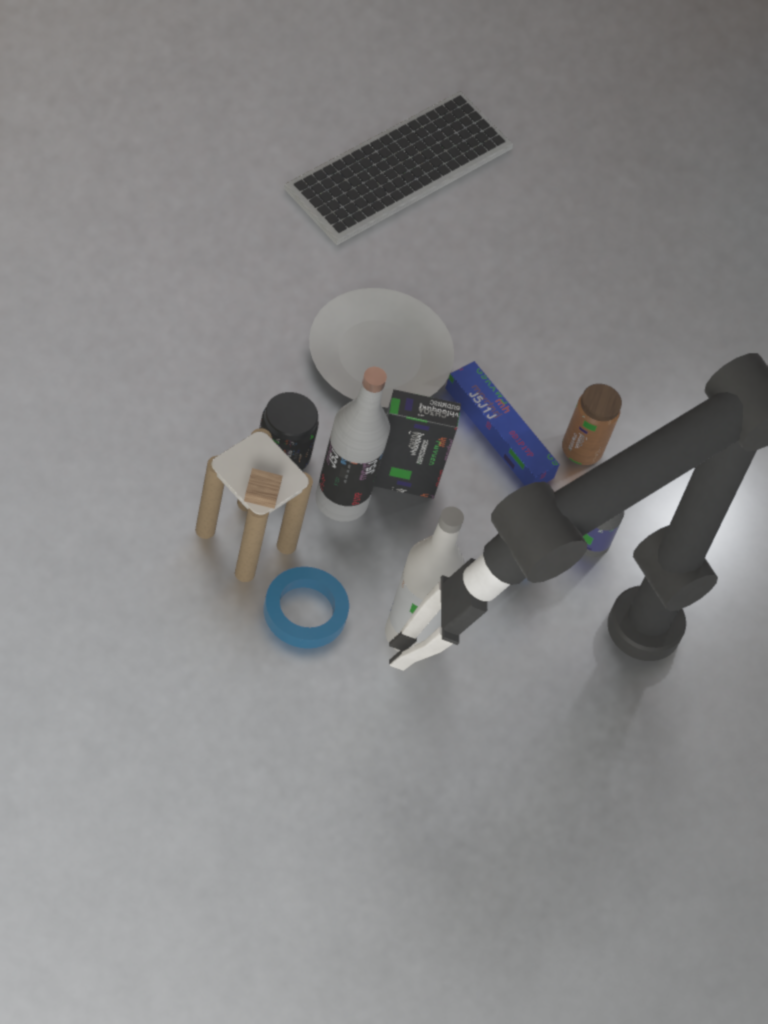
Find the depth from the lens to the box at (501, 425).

11.6 feet

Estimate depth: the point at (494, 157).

12.6 feet

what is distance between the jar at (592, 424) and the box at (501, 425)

0.5 feet

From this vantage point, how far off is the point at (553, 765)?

10.8 feet

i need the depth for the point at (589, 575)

11.4 feet

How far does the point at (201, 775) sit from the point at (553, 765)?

1.6 feet

